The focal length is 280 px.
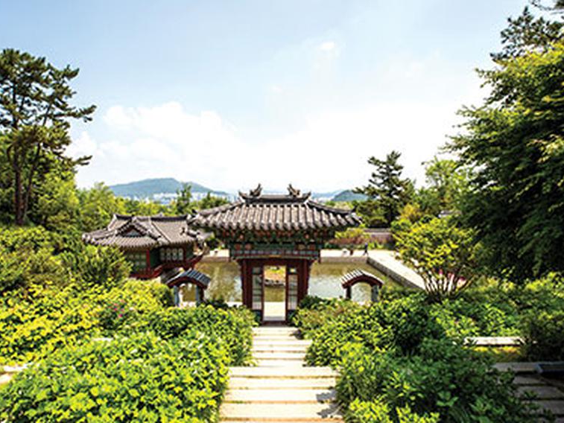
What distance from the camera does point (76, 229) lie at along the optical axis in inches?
799

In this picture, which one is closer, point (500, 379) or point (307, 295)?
point (500, 379)

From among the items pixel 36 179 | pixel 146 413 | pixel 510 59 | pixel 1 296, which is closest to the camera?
pixel 146 413

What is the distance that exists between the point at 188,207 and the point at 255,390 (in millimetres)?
35446

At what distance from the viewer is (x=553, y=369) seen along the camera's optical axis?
4.61 metres

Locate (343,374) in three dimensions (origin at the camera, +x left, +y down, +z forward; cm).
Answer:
(-85, 228, 398)

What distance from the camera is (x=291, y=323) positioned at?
8.41 m

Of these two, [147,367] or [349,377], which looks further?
[349,377]

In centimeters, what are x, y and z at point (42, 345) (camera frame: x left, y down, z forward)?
(449, 251, 519)

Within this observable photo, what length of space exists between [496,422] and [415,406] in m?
0.69

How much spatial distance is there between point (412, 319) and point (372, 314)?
0.80 metres

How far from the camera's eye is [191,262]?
19.3m

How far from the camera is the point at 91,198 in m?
30.1

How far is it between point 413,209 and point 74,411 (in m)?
31.3

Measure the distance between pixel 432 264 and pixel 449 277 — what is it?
3167 millimetres

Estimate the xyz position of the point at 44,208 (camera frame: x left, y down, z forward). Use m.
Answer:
(17.22, -0.23, 20.05)

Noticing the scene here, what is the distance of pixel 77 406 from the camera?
2.45m

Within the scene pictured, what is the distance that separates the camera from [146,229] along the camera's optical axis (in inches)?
668

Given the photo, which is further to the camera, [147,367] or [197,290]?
[197,290]

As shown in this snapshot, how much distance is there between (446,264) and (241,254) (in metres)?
7.71

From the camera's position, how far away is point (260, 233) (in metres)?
7.77

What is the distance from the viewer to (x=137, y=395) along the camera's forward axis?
271 cm

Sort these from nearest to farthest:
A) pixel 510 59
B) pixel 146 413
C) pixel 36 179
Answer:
1. pixel 146 413
2. pixel 510 59
3. pixel 36 179
